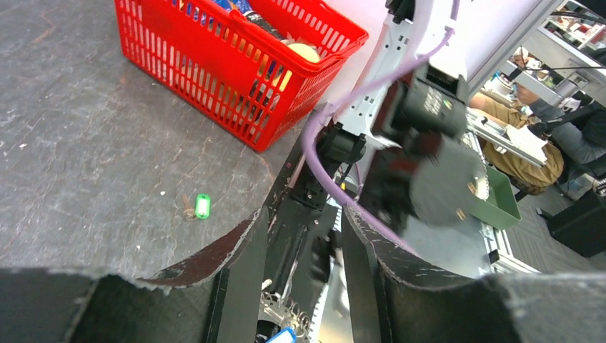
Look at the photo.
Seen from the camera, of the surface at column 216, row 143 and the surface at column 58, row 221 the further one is the surface at column 216, row 143.
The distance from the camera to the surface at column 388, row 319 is 64 mm.
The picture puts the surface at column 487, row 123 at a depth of 1326 mm.
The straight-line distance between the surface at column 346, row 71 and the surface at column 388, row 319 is 829 mm.
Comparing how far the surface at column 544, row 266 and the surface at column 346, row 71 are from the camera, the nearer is the surface at column 346, row 71.
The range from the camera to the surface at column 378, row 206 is 305 mm.
